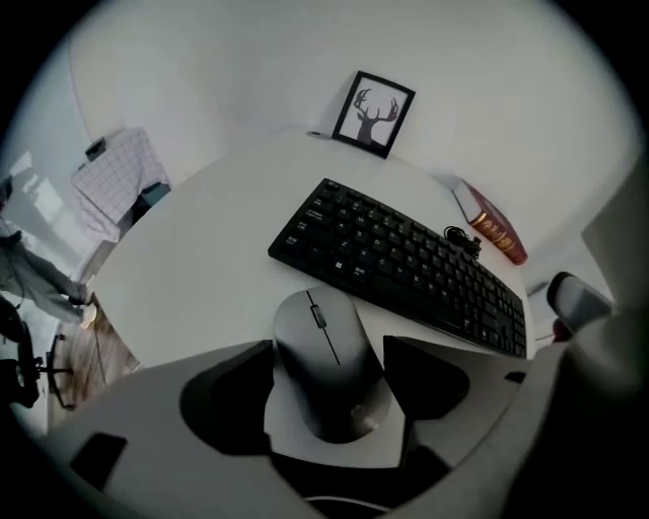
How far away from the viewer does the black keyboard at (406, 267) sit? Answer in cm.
14.0 centimeters.
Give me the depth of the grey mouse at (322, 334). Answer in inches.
4.0 inches.
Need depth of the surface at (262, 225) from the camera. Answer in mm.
144 millimeters.
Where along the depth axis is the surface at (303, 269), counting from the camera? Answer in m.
0.121 meters.
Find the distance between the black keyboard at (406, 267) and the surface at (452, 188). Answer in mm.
448 millimeters.
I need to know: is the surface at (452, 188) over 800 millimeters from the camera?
Nope.
